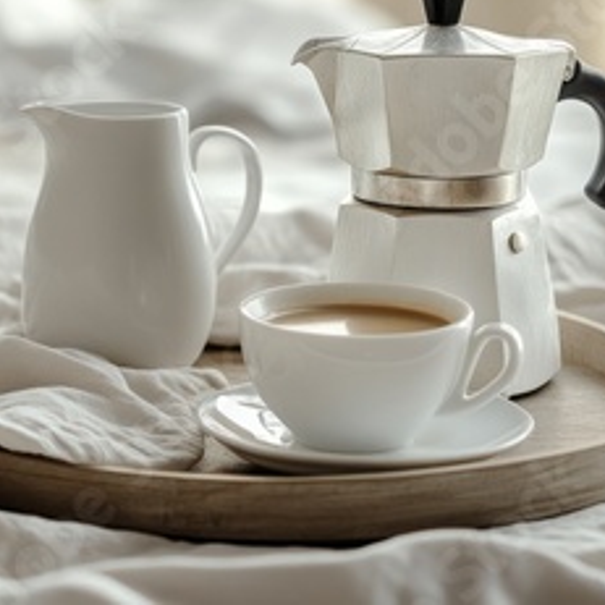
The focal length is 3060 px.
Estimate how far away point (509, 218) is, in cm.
159.4
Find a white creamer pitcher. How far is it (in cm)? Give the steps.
Location: (127, 231)
Endpoints: (124, 365), (129, 103)
Span in pixels = √((129 − 124)² + (365 − 103)²) = 262 px
True span ≈ 13.8 cm
Distance from the camera = focal length × true span / span in pixels = 3060 × 13.8 / 262 = 161.2 cm
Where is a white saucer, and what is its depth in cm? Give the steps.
Location: (420, 454)
Endpoints: (208, 433), (525, 438)
Span in pixels = √((525 − 208)² + (438 − 433)²) = 317 px
True span ≈ 15.6 cm
Distance from the camera = focal length × true span / span in pixels = 3060 × 15.6 / 317 = 150.6 cm
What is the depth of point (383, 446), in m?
1.46
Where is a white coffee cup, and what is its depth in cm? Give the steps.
Location: (367, 362)
Endpoints: (244, 357), (519, 365)
Span in pixels = √((519 − 244)² + (365 − 357)²) = 275 px
True span ≈ 13.1 cm
Distance from the camera = focal length × true span / span in pixels = 3060 × 13.1 / 275 = 145.8 cm
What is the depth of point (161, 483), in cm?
143.7
